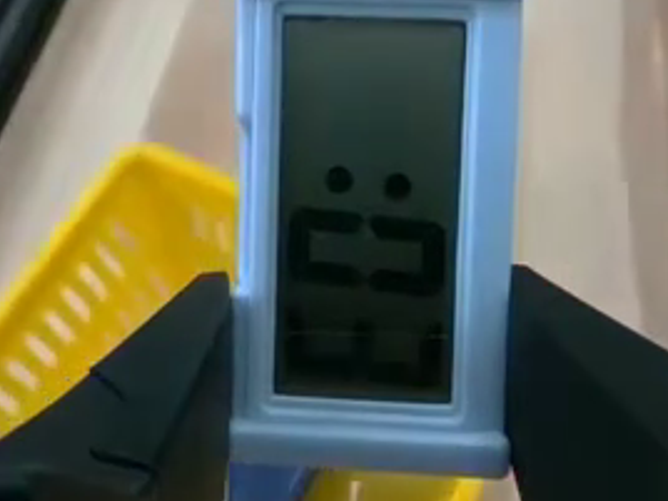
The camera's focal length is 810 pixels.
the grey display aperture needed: 20 millimeters
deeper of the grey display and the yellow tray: the yellow tray
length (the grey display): 42 millimeters
